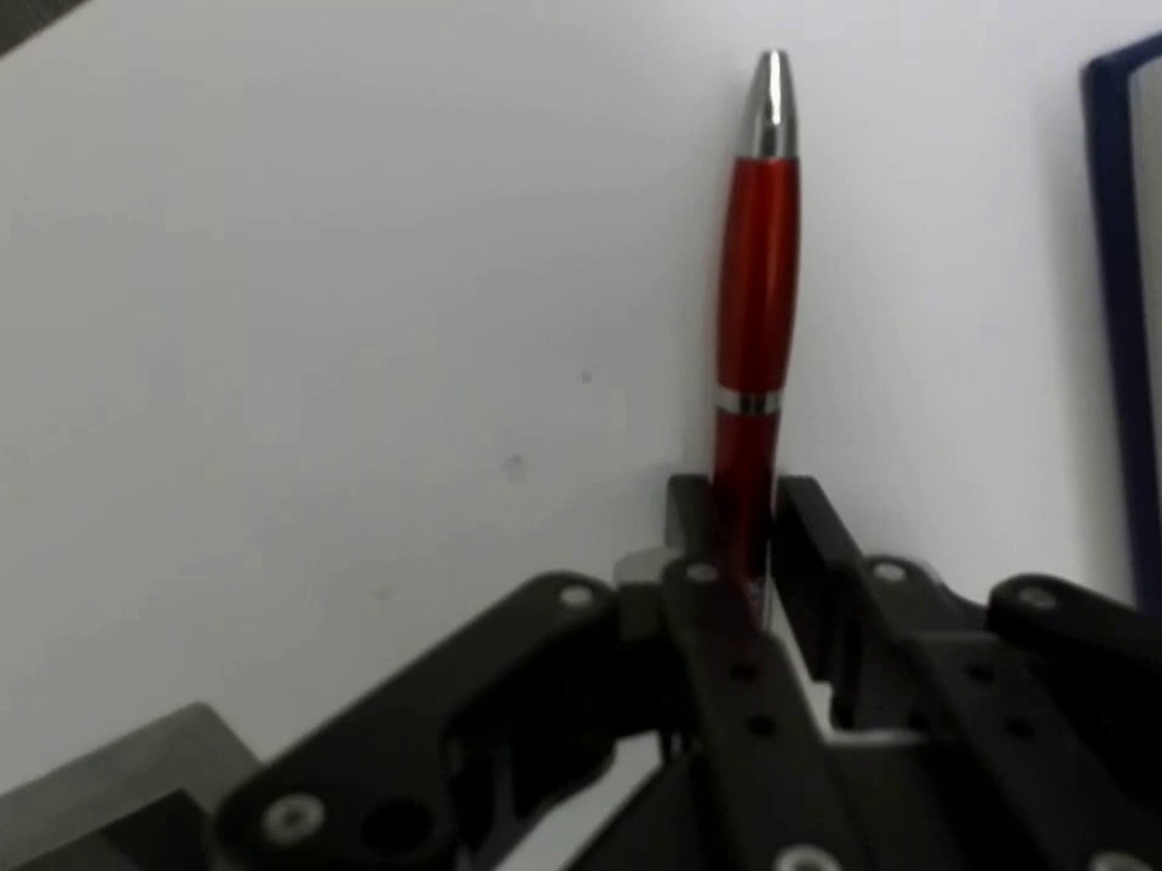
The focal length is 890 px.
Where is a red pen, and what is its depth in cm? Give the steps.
Pixel: (758, 286)
Endpoints: (718, 332), (791, 336)
Apparent size = √((791 - 718)² + (336 - 332)²) = 73 px
Actual size ≈ 1.3 cm
Distance = focal length · actual size / apparent size = 890 · 1.3 / 73 = 15.8 cm
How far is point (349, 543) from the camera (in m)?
0.18
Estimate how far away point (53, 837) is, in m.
0.20
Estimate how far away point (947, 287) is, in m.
0.17
